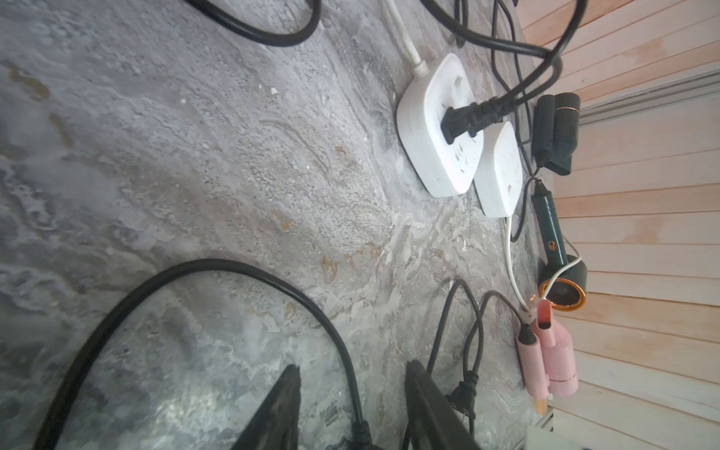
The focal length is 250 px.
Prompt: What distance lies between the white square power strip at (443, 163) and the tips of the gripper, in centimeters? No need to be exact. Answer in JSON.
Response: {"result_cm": 16}

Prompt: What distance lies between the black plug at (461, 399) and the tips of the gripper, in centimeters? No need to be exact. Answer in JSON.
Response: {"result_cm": 21}

